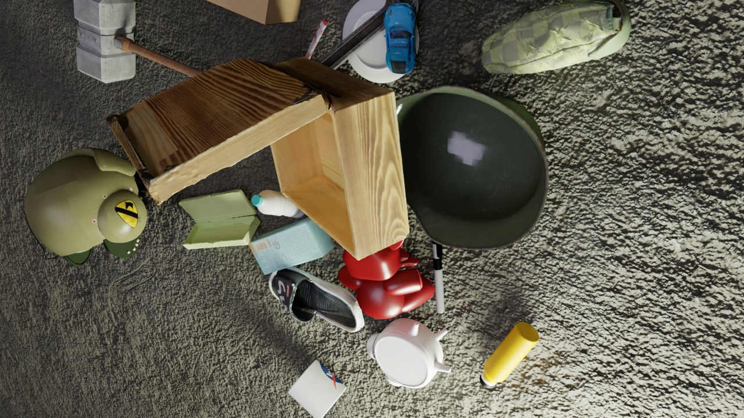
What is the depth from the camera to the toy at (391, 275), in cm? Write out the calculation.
Edges: (344, 250), (386, 319)
Actual size across the view ≈ 14.1 cm
Apparent size = √((386 − 344)² + (319 − 250)²) = 81 px
Focal length ≈ 530 px
Distance from the camera = focal length × actual size ÷ apparent size = 530 × 14.1 ÷ 81 = 92.3 cm
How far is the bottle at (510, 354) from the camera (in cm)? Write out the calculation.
Edges: (532, 326), (483, 385)
Actual size across the view ≈ 13.2 cm
Apparent size = √((532 − 483)² + (385 − 326)²) = 77 px
Distance from the camera = focal length × actual size ÷ apparent size = 530 × 13.2 ÷ 77 = 90.9 cm
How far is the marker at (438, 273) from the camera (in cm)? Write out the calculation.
Edges: (437, 243), (440, 313)
Actual size across the view ≈ 12.5 cm
Apparent size = √((440 − 437)² + (313 − 243)²) = 70 px
Distance from the camera = focal length × actual size ÷ apparent size = 530 × 12.5 ÷ 70 = 94.6 cm
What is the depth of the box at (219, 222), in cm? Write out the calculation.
Edges: (182, 208), (255, 208)
Actual size across the view ≈ 15.3 cm
Apparent size = 255 − 182 = 73 px
Distance from the camera = focal length × actual size ÷ apparent size = 530 × 15.3 ÷ 73 = 111.1 cm
